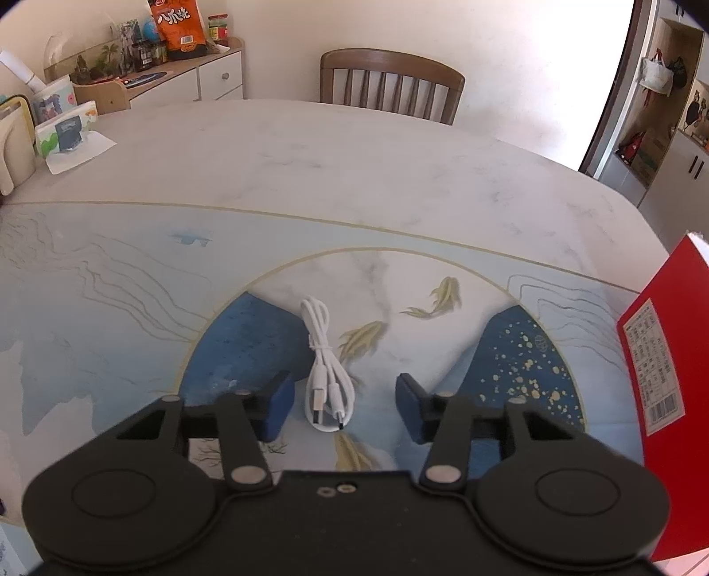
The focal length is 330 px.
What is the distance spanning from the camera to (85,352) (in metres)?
0.16

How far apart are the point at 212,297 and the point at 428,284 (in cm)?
14.3

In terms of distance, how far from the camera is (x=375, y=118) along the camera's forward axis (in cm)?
41.1

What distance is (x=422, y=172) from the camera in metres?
0.32

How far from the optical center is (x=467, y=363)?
18.4 centimetres

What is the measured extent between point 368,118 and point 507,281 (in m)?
0.32

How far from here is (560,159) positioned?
96.1 centimetres

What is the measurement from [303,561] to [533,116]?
125.5cm

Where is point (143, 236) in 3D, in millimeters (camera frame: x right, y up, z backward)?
(-168, 54, -230)

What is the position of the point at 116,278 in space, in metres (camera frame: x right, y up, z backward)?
(-0.171, 0.017, -0.200)

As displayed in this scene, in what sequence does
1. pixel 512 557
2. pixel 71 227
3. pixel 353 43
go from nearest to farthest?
pixel 512 557, pixel 71 227, pixel 353 43

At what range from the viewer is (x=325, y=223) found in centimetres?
25.3

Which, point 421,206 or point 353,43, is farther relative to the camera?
point 353,43

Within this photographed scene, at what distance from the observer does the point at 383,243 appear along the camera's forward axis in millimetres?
243

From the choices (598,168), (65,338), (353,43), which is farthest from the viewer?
(598,168)

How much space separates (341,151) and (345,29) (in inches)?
31.91

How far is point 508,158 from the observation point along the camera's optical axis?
1.264ft

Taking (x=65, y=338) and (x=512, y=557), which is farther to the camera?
(x=65, y=338)

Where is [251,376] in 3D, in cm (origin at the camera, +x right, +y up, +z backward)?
(-5.1, -3.9, -16.8)

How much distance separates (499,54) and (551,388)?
1.07m

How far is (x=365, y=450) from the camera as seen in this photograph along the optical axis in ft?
0.49

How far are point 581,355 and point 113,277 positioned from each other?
350 millimetres
